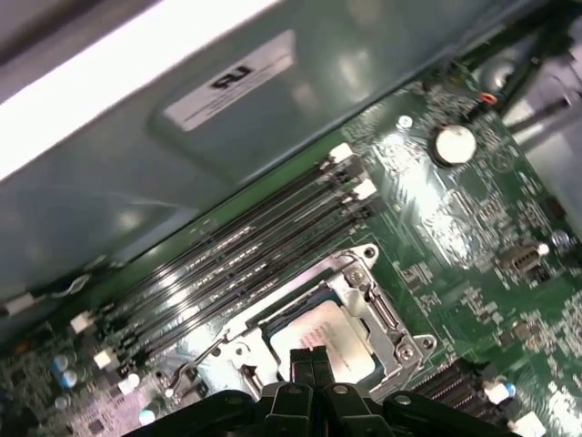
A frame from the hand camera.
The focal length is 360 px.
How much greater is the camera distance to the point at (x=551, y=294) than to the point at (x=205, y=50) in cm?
12.6 centimeters.
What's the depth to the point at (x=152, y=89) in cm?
6.2 centimeters.
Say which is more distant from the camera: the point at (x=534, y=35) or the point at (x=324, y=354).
The point at (x=534, y=35).
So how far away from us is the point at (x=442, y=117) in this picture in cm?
18.7 centimeters.
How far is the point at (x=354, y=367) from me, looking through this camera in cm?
17.8 centimeters.
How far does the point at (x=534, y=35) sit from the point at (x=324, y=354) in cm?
20.7 centimeters.
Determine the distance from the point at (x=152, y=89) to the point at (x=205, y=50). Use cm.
1.1 centimeters.
